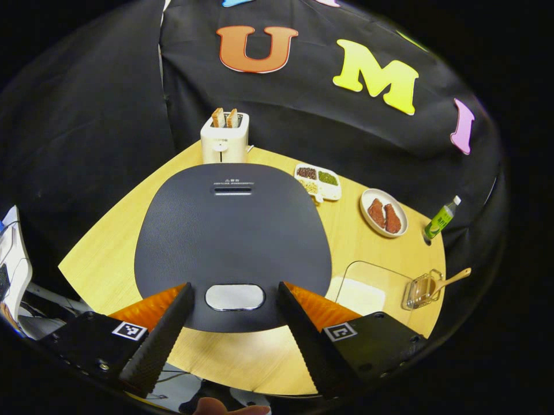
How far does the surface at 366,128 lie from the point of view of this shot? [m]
Roughly 0.60 m.

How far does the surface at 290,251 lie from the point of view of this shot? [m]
Roughly 0.18 m.

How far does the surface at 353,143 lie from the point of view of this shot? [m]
Roughly 0.66 m.

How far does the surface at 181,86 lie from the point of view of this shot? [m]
Roughly 0.57 m.

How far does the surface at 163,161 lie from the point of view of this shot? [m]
Roughly 0.82 m.

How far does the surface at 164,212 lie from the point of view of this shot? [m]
Roughly 0.17 m.

